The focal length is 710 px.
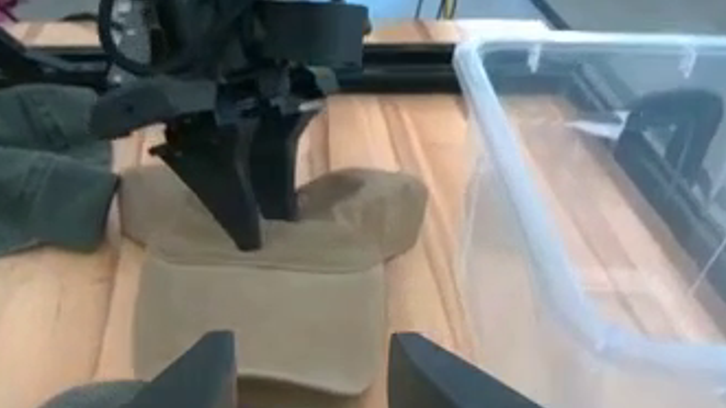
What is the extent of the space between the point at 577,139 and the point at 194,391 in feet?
1.42

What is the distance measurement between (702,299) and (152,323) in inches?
13.34

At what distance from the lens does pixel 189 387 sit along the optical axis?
0.08 meters

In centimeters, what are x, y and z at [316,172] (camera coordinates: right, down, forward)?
(-3.8, -2.5, 56.4)

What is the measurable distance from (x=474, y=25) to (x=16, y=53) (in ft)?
1.63

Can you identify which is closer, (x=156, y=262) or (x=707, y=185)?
(x=156, y=262)

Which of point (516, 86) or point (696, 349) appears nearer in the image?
point (696, 349)

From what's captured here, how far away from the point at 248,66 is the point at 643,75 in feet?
0.77

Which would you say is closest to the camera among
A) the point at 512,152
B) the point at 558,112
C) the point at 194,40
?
the point at 512,152

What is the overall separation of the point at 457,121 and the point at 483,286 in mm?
273

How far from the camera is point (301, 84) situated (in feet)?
1.43

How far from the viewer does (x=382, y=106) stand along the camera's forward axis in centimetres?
66.4

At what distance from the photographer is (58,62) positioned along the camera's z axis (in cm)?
62.4

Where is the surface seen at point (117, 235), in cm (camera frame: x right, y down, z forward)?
(-17.1, 2.2, 47.5)

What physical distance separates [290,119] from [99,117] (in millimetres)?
125

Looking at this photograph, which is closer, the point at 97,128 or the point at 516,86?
the point at 97,128

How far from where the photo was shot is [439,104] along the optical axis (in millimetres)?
676

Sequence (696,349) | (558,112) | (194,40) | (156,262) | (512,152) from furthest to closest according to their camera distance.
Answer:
(558,112)
(156,262)
(194,40)
(512,152)
(696,349)

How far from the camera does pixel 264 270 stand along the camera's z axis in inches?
16.07

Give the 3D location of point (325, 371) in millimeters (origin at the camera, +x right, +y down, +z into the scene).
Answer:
(-21, 90, 379)

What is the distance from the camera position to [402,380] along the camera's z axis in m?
0.10

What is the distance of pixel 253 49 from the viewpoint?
0.37 m

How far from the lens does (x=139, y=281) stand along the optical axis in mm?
441
